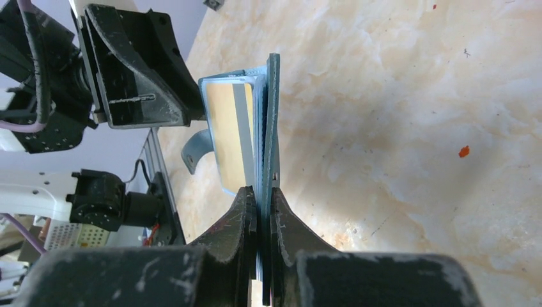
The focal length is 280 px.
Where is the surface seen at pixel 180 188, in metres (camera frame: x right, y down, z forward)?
(-0.164, 0.060, 0.500)

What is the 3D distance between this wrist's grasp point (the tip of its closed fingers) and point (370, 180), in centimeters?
9.5

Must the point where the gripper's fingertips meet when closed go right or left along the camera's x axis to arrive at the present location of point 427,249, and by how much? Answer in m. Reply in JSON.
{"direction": "right", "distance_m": 0.098}

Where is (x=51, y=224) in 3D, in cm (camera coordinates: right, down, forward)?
(-61.5, 19.3, 76.4)

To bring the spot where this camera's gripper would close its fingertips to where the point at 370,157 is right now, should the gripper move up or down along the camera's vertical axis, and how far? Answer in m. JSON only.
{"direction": "up", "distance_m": 0.019}

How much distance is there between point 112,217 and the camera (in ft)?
1.47

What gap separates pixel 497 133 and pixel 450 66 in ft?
0.18

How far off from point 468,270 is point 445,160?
2.44 inches

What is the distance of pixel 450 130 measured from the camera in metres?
0.17

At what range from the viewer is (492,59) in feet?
0.53

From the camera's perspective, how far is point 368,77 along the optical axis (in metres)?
0.23

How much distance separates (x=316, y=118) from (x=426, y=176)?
0.12m

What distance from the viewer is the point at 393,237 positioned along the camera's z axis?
0.596ft

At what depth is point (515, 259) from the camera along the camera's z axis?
0.437ft

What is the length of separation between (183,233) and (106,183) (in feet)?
0.51

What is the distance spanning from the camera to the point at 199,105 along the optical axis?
23.6 cm

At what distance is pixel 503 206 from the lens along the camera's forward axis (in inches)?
5.55

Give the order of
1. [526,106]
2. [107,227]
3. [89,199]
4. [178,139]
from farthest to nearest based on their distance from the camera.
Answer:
[178,139] > [107,227] > [89,199] > [526,106]

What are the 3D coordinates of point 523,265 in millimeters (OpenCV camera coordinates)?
(121, 52, 131)

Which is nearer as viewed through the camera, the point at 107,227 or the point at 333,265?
the point at 333,265

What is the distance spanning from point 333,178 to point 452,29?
5.27 inches

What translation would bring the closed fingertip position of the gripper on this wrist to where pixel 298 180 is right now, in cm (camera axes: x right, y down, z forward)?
(3.0, 0.3, 11.6)

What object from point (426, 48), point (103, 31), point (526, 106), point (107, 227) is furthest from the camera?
point (107, 227)

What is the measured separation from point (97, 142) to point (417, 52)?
77.0 centimetres

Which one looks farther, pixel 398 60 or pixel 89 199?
pixel 89 199

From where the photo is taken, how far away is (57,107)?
0.30 m

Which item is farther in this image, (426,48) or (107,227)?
(107,227)
